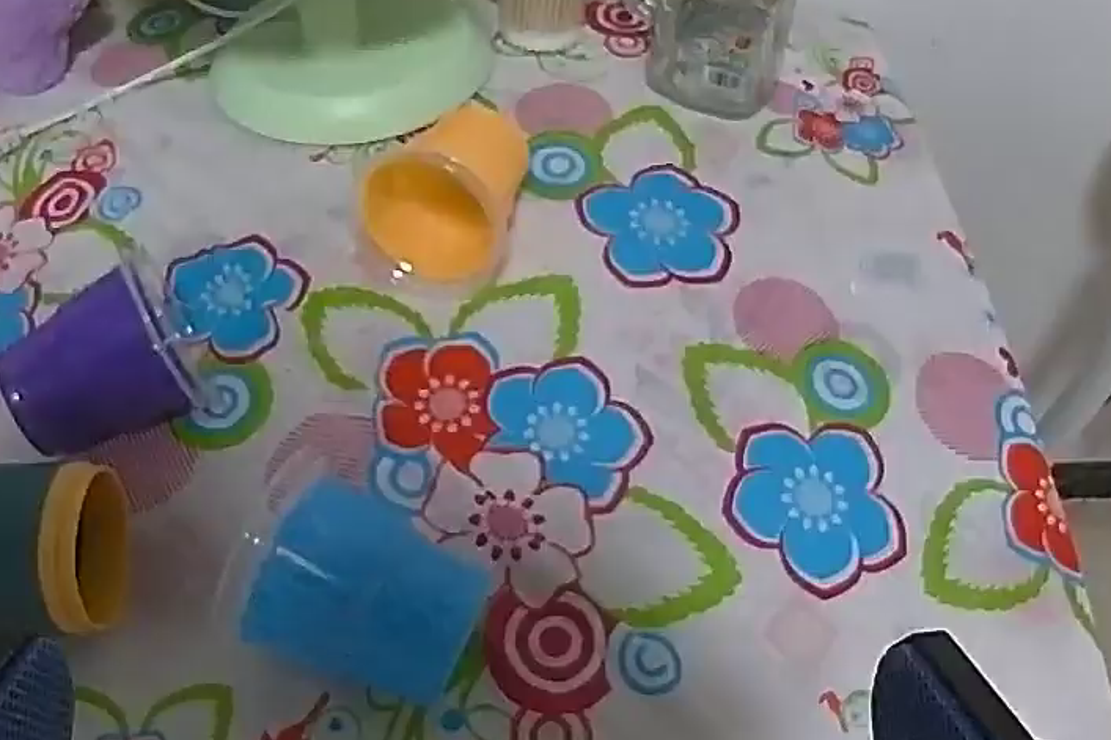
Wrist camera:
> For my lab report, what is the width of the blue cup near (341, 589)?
7.8 centimeters
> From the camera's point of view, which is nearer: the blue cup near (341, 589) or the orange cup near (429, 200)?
It looks like the blue cup is nearer.
